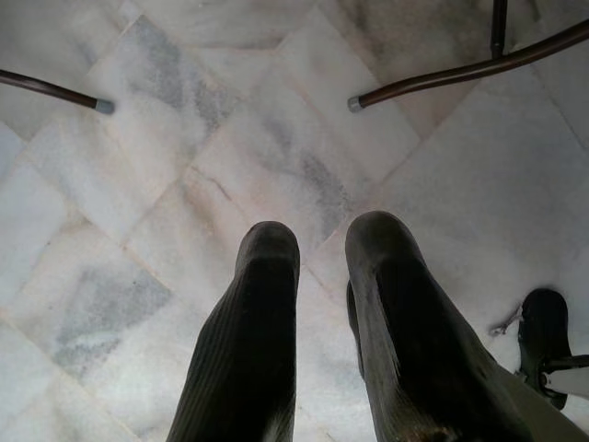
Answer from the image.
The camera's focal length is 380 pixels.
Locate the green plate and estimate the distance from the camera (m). not in this picture
How long would a straight line from the tiled floor at (185, 166) to the spot at (573, 265) be? Answer in m. 0.697 m
